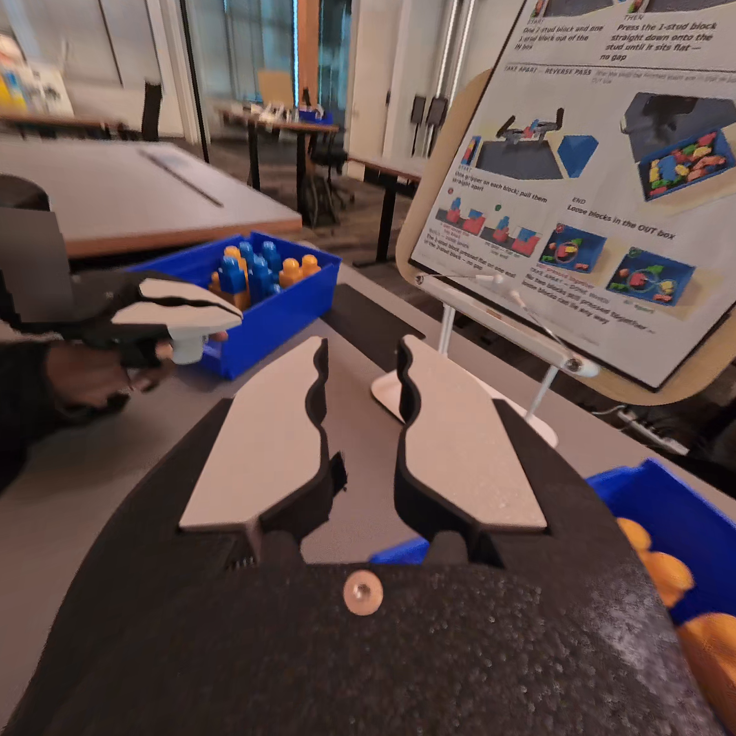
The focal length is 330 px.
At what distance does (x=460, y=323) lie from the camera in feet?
6.82

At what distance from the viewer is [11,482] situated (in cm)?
31.6

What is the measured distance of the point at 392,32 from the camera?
13.868 ft

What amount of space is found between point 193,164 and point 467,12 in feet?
15.37

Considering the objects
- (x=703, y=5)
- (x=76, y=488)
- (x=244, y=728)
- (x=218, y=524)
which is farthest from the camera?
(x=76, y=488)

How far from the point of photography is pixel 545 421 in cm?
47.3

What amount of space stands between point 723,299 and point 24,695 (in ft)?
1.20

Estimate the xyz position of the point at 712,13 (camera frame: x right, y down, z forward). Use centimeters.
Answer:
(24.6, -25.3, 23.3)

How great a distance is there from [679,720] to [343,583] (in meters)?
0.04

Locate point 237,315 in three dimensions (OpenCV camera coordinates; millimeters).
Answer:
(-114, -46, 285)

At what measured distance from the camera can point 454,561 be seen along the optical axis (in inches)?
2.25

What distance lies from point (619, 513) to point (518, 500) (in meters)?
0.36

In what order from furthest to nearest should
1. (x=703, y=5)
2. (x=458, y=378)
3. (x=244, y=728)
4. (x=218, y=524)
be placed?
(x=703, y=5) > (x=458, y=378) > (x=218, y=524) > (x=244, y=728)

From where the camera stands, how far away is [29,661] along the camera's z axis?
0.744ft

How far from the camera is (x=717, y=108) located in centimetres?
23.4

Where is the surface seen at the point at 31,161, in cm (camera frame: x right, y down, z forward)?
(-106.1, -65.2, 101.1)

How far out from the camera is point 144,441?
369mm

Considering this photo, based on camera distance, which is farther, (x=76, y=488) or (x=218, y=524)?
(x=76, y=488)

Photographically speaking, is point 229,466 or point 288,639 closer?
point 288,639

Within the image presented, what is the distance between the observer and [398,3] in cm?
404.7

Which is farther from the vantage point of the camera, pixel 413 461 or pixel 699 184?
pixel 699 184

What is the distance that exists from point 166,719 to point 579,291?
1.151 feet

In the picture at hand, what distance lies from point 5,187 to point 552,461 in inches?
13.05
